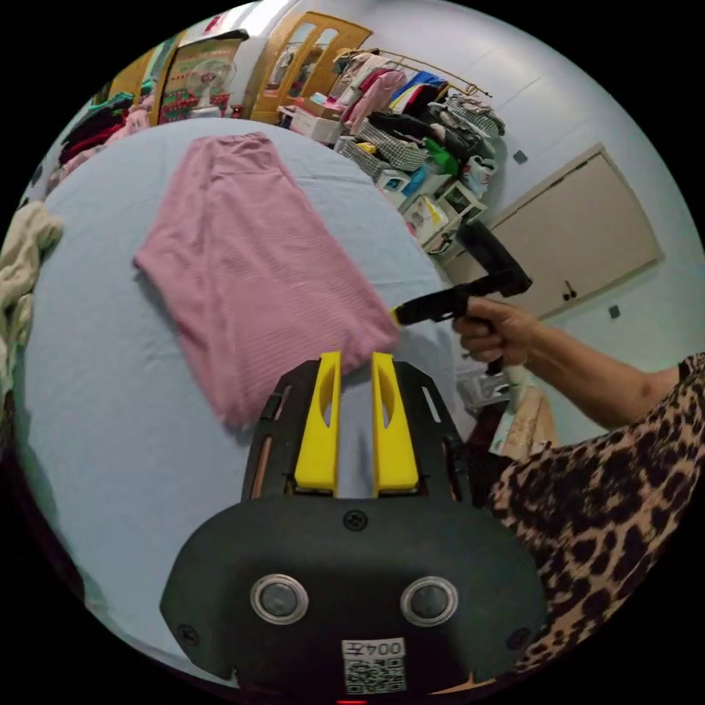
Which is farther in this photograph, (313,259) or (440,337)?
(440,337)

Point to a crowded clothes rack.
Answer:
[411, 110]

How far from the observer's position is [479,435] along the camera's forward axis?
1535 millimetres

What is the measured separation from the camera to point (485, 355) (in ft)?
0.800

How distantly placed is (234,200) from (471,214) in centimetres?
200.8

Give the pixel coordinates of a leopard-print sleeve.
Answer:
(609, 499)

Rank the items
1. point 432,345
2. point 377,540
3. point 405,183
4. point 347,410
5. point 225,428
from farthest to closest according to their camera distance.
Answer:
point 405,183 → point 432,345 → point 347,410 → point 225,428 → point 377,540

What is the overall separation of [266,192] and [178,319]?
296mm

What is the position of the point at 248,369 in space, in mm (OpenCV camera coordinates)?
(-110, 11, 200)

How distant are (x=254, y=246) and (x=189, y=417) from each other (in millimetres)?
244

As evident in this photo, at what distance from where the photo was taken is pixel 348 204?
1.310 feet

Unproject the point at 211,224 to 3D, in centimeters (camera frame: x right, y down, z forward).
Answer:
(-21.7, -20.3, 22.9)

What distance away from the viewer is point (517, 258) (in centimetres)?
153.8

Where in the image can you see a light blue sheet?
(110, 411)

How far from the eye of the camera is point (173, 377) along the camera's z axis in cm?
18.6

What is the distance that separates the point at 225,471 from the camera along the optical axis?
0.628 ft

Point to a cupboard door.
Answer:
(580, 220)

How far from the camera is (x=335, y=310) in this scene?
29.3cm

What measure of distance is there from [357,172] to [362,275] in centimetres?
43.2

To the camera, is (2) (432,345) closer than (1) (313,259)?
No

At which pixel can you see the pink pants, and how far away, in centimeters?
(257, 257), 25.5 centimeters

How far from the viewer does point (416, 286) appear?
41.7 centimetres
